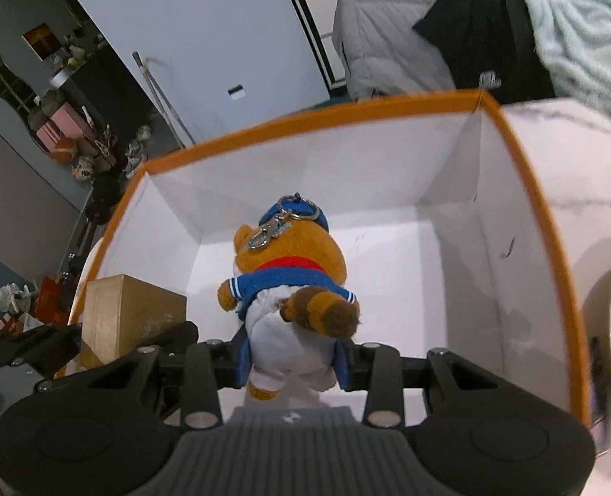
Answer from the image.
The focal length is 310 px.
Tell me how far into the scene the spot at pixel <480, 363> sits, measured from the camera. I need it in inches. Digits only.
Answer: 7.0
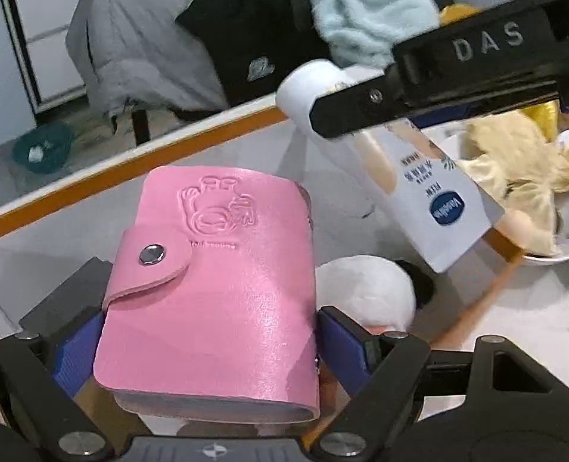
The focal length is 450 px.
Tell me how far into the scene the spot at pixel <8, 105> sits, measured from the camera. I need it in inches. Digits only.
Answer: 57.3
